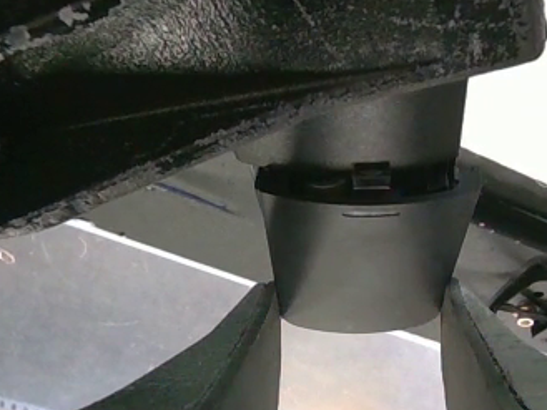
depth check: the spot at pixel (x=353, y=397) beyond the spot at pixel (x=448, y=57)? yep
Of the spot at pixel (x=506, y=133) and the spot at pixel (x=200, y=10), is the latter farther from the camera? nope
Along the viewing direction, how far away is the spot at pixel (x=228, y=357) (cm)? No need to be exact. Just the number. 10
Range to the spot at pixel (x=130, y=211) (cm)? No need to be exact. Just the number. 39
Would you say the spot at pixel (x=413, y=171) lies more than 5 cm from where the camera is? yep
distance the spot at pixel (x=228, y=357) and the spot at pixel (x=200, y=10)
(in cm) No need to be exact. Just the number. 5
